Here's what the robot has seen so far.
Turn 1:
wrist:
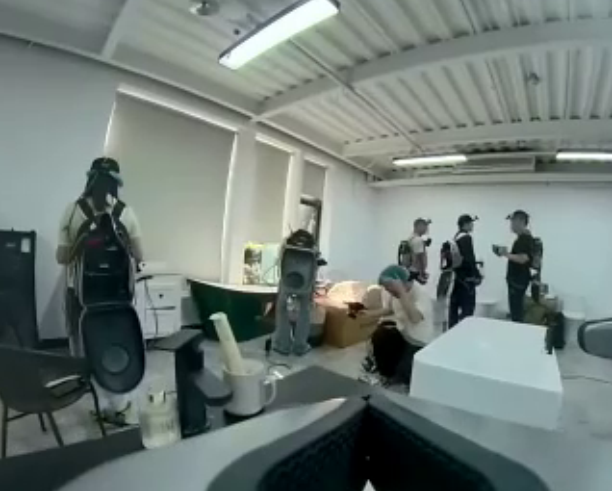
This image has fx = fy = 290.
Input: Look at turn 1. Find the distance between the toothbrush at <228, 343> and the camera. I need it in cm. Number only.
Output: 60
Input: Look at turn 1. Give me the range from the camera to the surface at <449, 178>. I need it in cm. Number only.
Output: 442
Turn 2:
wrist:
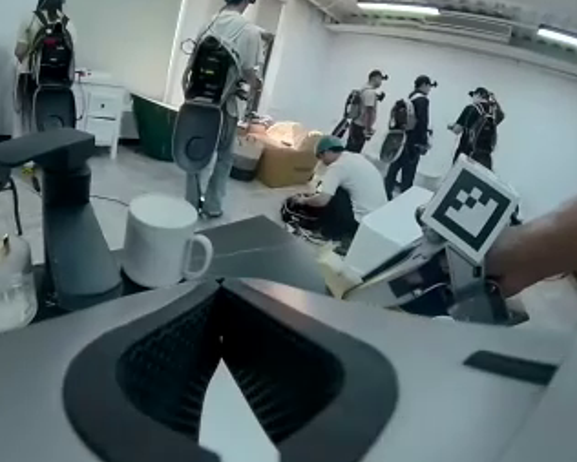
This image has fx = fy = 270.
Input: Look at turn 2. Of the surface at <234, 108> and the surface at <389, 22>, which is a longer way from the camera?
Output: surface at <389, 22>
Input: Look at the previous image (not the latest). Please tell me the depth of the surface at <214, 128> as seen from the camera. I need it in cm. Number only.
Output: 353
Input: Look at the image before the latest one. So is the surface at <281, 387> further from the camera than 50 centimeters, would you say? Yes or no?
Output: yes
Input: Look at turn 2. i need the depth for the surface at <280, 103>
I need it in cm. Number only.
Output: 433
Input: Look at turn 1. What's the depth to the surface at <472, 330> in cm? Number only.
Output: 190
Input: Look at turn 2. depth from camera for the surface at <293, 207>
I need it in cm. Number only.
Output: 241
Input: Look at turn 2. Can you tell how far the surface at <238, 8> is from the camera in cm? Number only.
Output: 140
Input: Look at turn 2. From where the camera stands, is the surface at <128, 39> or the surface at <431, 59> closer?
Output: surface at <128, 39>
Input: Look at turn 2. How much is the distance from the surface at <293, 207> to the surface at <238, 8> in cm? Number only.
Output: 163
